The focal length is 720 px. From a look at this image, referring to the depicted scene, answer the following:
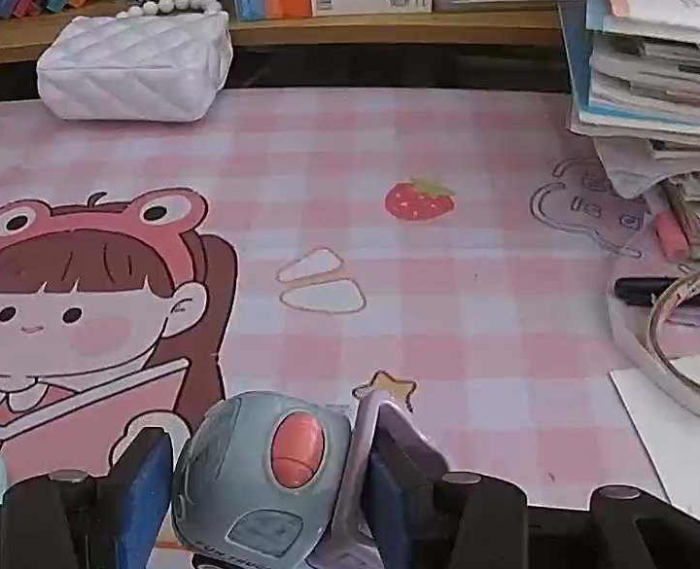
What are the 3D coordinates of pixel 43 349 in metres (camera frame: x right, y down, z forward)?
(-0.141, 0.031, 0.314)

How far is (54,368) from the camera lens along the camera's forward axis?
305 mm

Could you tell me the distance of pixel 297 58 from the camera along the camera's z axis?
51.3cm

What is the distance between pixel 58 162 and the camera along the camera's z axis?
0.443 metres

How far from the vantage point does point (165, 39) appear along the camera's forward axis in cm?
44.6

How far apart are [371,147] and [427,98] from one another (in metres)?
0.075

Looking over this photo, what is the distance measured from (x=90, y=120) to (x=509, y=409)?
34.8cm

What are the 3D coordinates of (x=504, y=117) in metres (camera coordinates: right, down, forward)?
(0.102, -0.108, 0.461)

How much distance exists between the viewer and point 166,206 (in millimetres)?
396

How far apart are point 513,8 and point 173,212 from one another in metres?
0.295

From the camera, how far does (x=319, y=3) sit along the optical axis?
497 mm

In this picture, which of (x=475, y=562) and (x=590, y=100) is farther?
(x=590, y=100)

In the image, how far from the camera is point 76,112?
1.508 feet

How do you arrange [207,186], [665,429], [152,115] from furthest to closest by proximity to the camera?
[152,115] > [207,186] > [665,429]

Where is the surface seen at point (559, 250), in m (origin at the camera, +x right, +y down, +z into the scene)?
(0.106, -0.017, 0.357)

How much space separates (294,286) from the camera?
344 mm

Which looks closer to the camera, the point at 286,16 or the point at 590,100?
the point at 590,100

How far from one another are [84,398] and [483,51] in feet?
1.192

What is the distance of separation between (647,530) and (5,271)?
0.355 m

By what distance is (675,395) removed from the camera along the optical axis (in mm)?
277

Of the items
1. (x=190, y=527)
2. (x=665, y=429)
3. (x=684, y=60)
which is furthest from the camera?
(x=684, y=60)

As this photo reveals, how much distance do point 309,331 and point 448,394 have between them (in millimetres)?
69
